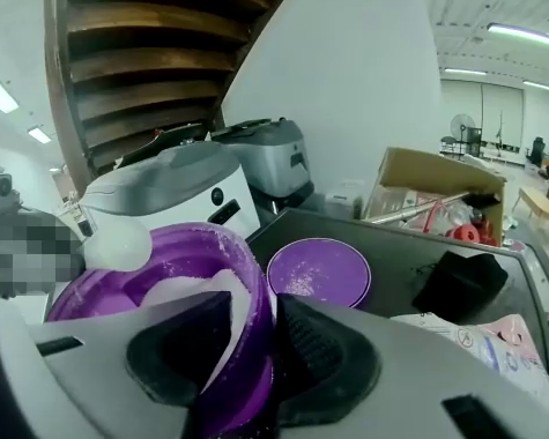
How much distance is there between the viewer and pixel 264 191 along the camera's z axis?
1002 mm

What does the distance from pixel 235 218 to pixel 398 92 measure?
1.179m

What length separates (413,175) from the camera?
64.4cm

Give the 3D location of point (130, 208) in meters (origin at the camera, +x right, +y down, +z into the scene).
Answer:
(-0.327, -0.021, 0.318)

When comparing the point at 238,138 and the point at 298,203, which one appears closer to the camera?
the point at 238,138

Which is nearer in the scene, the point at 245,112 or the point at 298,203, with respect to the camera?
the point at 298,203

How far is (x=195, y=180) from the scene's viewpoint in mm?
424

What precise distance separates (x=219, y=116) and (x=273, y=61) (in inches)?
31.95

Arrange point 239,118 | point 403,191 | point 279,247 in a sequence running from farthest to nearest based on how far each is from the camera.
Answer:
point 239,118, point 403,191, point 279,247

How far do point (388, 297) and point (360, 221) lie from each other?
0.676 ft

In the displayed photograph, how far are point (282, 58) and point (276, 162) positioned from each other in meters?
0.842

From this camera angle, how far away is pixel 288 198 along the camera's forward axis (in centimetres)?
102.7

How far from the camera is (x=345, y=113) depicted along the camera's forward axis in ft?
3.326

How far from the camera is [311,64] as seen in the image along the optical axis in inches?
35.99

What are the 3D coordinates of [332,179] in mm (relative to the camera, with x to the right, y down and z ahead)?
(456, -307, 1327)

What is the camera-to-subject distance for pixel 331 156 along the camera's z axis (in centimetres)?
123.1

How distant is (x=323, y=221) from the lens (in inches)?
16.79

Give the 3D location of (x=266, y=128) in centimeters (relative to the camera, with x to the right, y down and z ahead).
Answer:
(-3.6, -49.5, 88.1)

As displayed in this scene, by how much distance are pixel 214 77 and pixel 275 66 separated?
1.916 feet

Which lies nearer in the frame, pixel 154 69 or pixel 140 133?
pixel 154 69

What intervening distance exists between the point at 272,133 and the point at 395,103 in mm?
794

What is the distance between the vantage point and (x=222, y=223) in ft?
1.687

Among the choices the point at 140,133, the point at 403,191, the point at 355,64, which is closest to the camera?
the point at 403,191
